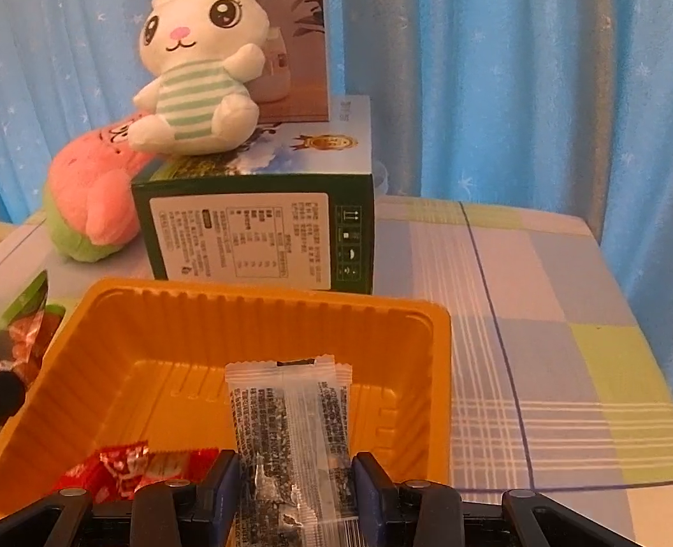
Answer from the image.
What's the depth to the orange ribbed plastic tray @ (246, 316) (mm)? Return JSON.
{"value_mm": 334}

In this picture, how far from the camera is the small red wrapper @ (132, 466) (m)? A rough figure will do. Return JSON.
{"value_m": 0.26}

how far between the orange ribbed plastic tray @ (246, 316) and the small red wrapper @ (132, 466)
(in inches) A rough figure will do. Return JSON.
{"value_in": 5}

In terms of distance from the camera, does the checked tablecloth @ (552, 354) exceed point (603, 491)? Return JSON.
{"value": true}

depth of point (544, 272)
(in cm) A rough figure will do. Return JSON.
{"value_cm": 47}

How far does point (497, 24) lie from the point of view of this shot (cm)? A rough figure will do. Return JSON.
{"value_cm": 57}

